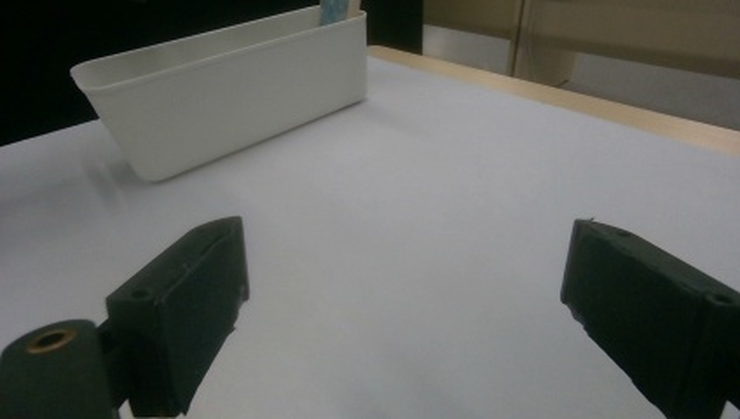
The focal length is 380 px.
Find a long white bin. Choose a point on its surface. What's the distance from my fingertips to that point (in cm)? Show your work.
Where the fingertips would meet: at (399, 231), depth ~ 11.2 cm
Long white bin: at (196, 95), depth ~ 33.0 cm
Ahead = object depth - fingertip depth = 33.0 - 11.2 = 21.8 cm
Right of the fingertips ~ -16.0 cm
Down from the fingertips ~ -10.6 cm
Straight-line distance = sqrt(ahead**2 + right**2 + down**2) = sqrt(21.8**2 + (-16.0)**2 + (-10.6)**2) = 29.0 cm
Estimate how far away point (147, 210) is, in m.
0.320
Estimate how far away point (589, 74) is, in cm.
215.8
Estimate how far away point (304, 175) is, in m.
0.341
